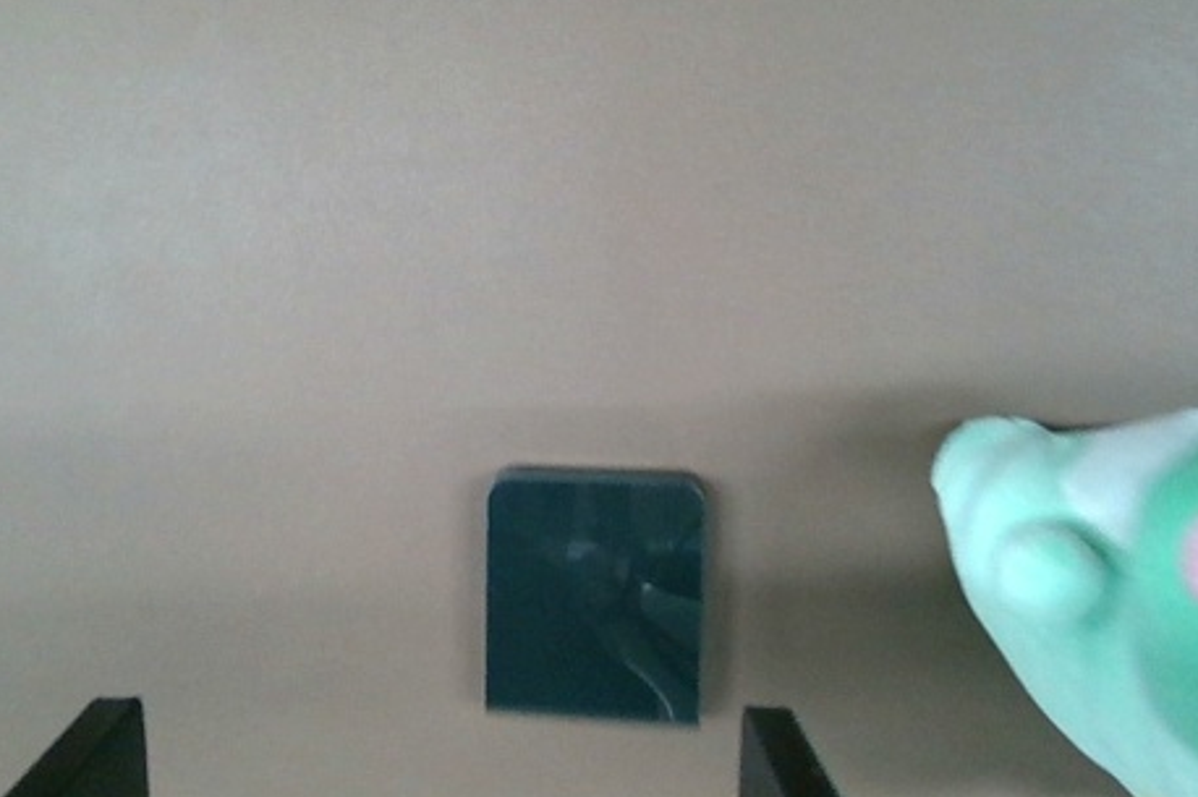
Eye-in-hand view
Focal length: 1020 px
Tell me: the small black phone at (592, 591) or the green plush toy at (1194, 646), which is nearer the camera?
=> Pretty sure it's the green plush toy.
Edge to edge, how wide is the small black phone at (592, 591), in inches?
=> Best guess: 2.9 in.
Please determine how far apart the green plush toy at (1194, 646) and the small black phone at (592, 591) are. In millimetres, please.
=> The distance is about 188 mm.
